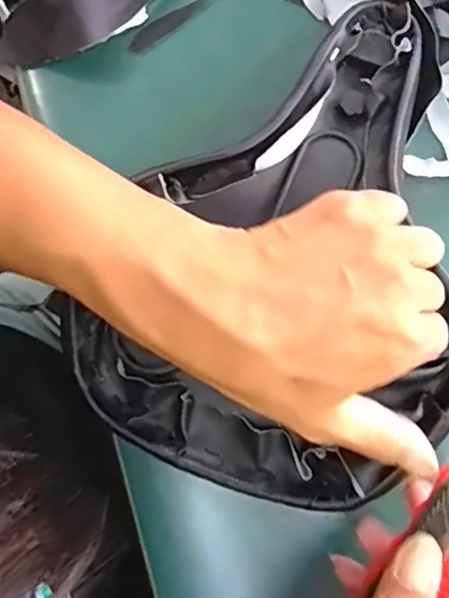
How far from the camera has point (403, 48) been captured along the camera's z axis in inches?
10.73

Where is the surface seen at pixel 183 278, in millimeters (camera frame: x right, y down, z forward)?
(-13, -8, 202)

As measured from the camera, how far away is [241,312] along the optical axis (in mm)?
200

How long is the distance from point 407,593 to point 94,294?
6.30 inches

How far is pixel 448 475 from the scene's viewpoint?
0.240 m

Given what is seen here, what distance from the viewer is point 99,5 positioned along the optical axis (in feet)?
1.054

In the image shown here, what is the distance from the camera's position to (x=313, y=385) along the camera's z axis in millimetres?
205

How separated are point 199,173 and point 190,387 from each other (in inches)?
3.93

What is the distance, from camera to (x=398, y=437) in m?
0.232

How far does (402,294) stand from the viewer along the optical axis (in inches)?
8.09

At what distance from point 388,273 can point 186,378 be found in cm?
12.0

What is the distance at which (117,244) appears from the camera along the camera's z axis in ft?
0.687

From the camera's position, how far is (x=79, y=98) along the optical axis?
0.348 m

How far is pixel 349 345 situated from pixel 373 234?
0.043 m

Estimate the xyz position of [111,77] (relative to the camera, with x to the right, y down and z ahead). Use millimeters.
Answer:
(-67, -132, 343)

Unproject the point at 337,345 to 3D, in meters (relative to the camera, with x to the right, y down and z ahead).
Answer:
(0.039, 0.015, 0.201)

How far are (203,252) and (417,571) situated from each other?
146mm

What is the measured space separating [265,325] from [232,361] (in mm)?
16
